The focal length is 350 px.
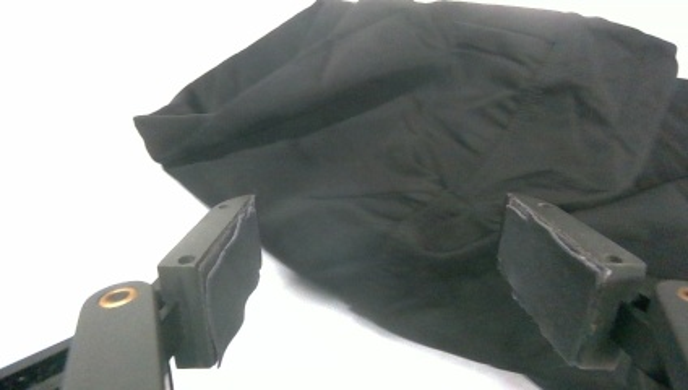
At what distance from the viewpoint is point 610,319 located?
6.9 cm

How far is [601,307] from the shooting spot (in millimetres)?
68
